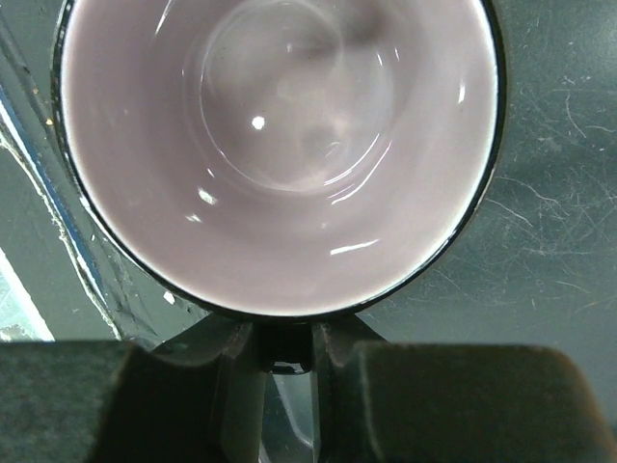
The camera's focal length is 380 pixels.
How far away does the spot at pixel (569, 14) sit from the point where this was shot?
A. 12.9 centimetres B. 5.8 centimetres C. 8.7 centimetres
A.
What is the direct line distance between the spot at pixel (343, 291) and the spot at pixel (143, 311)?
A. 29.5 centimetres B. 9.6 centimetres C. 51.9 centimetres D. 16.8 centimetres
D.
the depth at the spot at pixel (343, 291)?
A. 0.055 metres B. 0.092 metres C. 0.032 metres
B.
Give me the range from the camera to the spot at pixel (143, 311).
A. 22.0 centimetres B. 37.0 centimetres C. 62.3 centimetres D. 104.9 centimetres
A.
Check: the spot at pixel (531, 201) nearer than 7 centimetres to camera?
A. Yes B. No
B.
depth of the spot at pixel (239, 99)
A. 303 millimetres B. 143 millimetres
B.
